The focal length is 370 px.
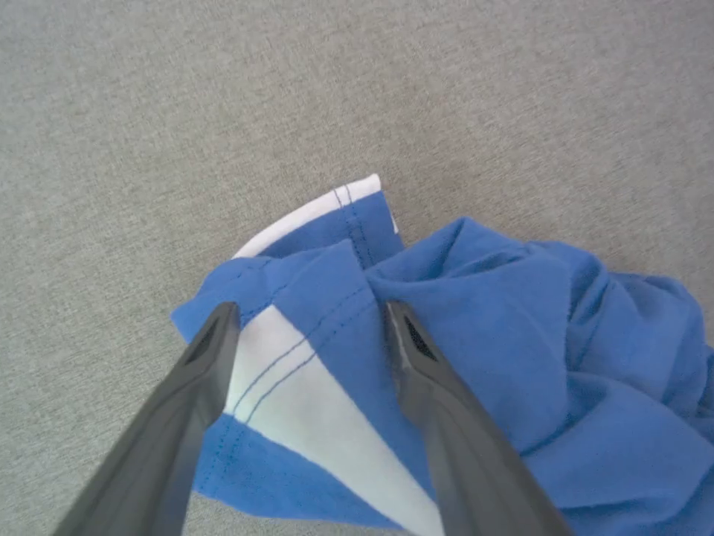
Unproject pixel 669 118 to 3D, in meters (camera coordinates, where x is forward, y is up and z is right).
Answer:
(0.199, 0.080, 0.167)

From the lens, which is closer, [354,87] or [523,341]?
[523,341]

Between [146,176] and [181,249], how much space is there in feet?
0.130

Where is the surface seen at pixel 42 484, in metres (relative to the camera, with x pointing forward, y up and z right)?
(0.147, -0.096, -0.138)

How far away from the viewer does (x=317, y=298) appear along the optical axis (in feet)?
0.340

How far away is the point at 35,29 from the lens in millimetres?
171

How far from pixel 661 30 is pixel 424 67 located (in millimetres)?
144

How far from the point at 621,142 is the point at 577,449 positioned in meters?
0.169

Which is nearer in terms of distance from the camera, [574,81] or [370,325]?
[370,325]

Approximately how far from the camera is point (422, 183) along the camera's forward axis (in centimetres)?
17.6

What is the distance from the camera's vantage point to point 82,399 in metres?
0.150

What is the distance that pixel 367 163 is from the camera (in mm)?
174

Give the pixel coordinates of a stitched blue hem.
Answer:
(300, 357)

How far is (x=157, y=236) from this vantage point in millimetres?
159

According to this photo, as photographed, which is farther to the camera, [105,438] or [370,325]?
[105,438]

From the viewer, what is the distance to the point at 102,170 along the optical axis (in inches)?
6.33

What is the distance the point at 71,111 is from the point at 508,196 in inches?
8.58

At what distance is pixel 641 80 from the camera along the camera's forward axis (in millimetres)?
199
